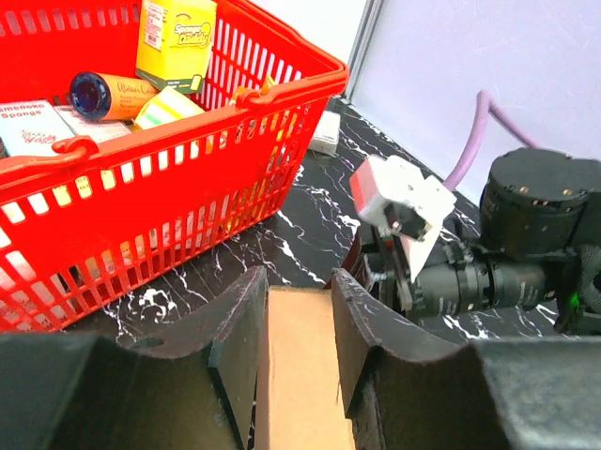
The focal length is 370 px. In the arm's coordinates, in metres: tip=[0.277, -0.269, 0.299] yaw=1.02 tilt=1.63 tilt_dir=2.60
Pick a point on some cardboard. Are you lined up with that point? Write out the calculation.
Cardboard: pixel (299, 396)
Spot straight below the gripper: (259, 385)
Gap right in the image ~ 0.025 m
Gap up in the image ~ -0.007 m
Image right, in the arm's axes = (cos(yaw), sin(yaw)) = (cos(1.02), sin(1.02)) = (0.523, 0.852)
Image up, in the arm's axes = (-sin(yaw), cos(yaw)) = (-0.852, 0.523)
Move = gap right * image right + gap up * image up = 0.025 * (0.523, 0.852) + (-0.007) * (-0.852, 0.523) = (0.019, 0.018) m
Target = tip + move = (0.277, -0.269) + (0.019, 0.018) = (0.296, -0.251) m
Length of the move = sqrt(0.019**2 + 0.018**2) = 0.026 m
Lined up (within 0.02 m)? 0.026 >= 0.02, so no
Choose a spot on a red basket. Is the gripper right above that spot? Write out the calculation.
Red basket: pixel (100, 217)
Spot straight below the gripper: (259, 385)
Gap right in the image ~ -0.143 m
Gap up in the image ~ 0.127 m
Image right, in the arm's axes = (cos(yaw), sin(yaw)) = (cos(1.02), sin(1.02)) = (0.523, 0.852)
Image up, in the arm's axes = (-sin(yaw), cos(yaw)) = (-0.852, 0.523)
Move = gap right * image right + gap up * image up = -0.143 * (0.523, 0.852) + 0.127 * (-0.852, 0.523) = (-0.183, -0.055) m
Target = tip + move = (0.277, -0.269) + (-0.183, -0.055) = (0.094, -0.324) m
Length of the move = sqrt((-0.183)**2 + (-0.055)**2) = 0.191 m
Lined up (within 0.02 m)? 0.191 >= 0.02, so no
